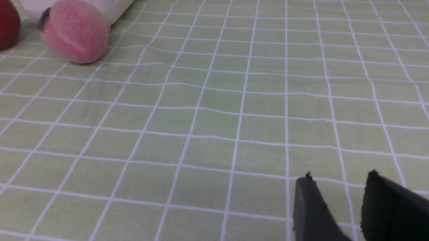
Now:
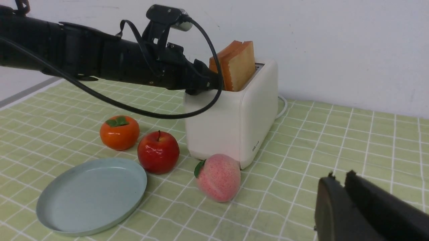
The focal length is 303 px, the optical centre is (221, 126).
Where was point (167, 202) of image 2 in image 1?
[8, 77]
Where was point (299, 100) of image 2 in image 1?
out of view
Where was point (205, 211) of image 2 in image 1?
[65, 77]
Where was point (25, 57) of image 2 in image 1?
moved
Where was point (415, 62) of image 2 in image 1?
out of view
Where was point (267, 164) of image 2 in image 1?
[147, 23]
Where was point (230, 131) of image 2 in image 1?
out of view
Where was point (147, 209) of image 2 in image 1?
out of view
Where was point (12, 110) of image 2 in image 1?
out of view
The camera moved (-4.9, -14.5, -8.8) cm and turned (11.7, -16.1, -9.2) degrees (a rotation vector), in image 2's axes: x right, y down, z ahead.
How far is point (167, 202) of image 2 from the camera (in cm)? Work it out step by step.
Same point in image 1: (8, 77)
Lens distortion: small
Corrected for the turn = (8, 77) rotated by (-11.7, 16.1, 9.2) degrees = (123, 120)
Disparity in y = 120 - 202 = -82 px
Pixels from centre = 120 - 126 = -6 px
Depth = (focal length * move down - pixels from centre * move ahead) / disparity = (303 * (-14.5) - (-6) * (-8.8)) / (-82) = (-4393.5 - 52.8) / (-82) = -4446.3 / (-82) = 54.2 cm
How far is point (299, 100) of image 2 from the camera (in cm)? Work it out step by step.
Same point in image 1: out of view, so can't triangulate
Estimated depth ~ 84.2 cm
